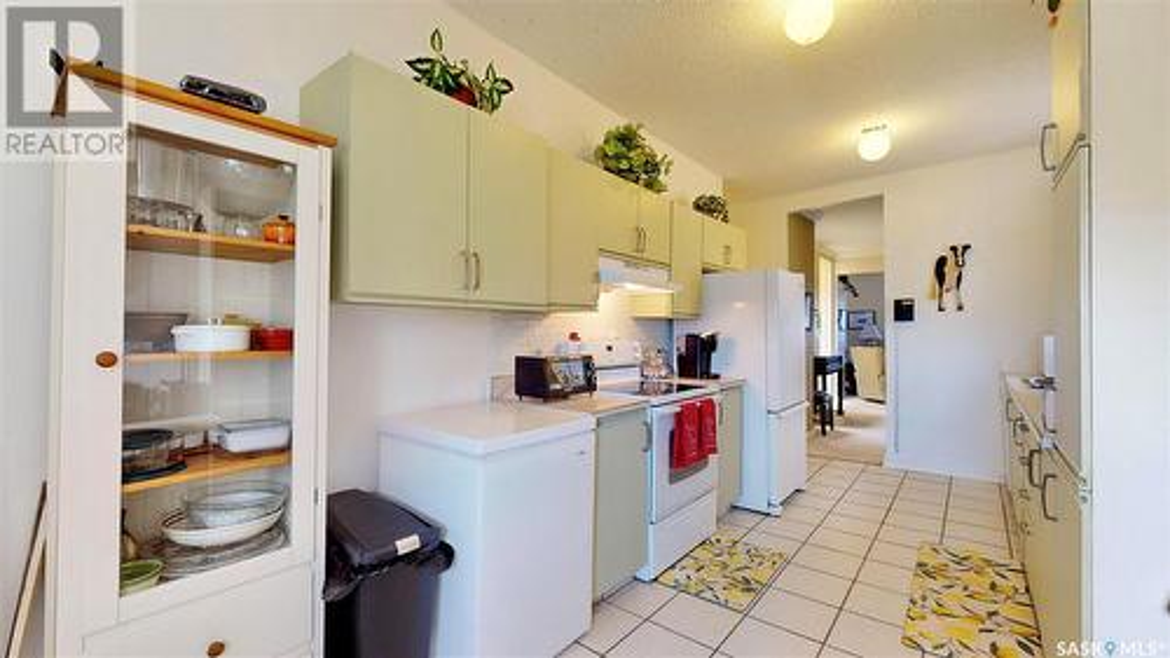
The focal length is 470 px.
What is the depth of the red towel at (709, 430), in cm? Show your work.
Edge pixels: (708, 397), (710, 455)
True span ≈ 32.3 cm
Span in pixels = √((710 - 708)² + (455 - 397)²) = 58 px
Depth = focal length · true span / span in pixels = 470 · 32.3 / 58 = 261.7 cm
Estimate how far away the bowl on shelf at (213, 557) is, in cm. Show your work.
Edge pixels: (158, 555), (286, 539)
True span ≈ 34.5 cm
Span in pixels = √((286 - 158)² + (555 - 539)²) = 129 px
Depth = focal length · true span / span in pixels = 470 · 34.5 / 129 = 125.7 cm
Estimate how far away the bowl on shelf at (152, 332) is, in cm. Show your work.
Edge pixels: (124, 318), (187, 319)
True span ≈ 16.6 cm
Span in pixels = √((187 - 124)² + (319 - 318)²) = 63 px
Depth = focal length · true span / span in pixels = 470 · 16.6 / 63 = 123.8 cm
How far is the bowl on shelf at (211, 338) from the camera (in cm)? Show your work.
Edge pixels: (173, 338), (251, 338)
True span ≈ 21.6 cm
Span in pixels = 251 - 173 = 78 px
Depth = focal length · true span / span in pixels = 470 · 21.6 / 78 = 130.2 cm
